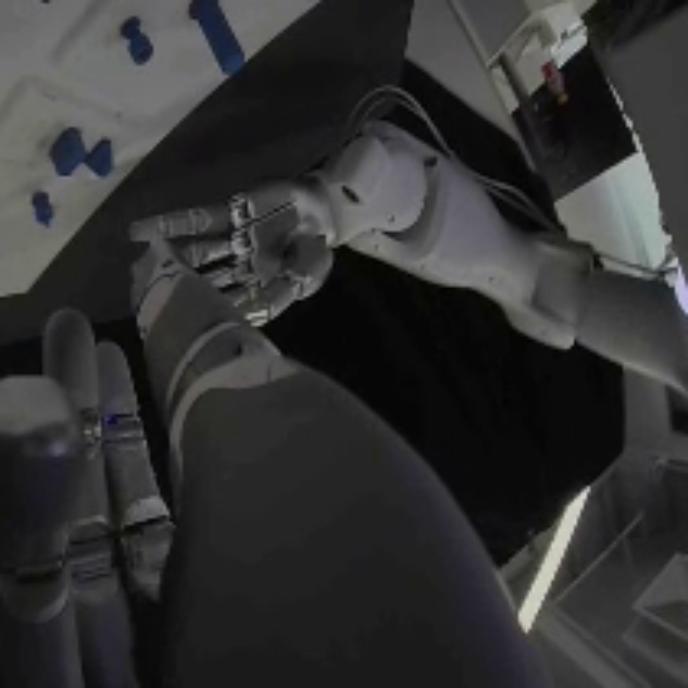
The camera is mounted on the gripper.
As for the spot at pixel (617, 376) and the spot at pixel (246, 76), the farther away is the spot at pixel (617, 376).
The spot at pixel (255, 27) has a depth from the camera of 304 mm.
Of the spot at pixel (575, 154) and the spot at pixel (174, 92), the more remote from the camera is the spot at pixel (575, 154).
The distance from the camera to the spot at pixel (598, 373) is 1516 mm.
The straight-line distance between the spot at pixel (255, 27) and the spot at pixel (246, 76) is 65 mm.
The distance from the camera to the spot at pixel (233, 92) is 374 mm.
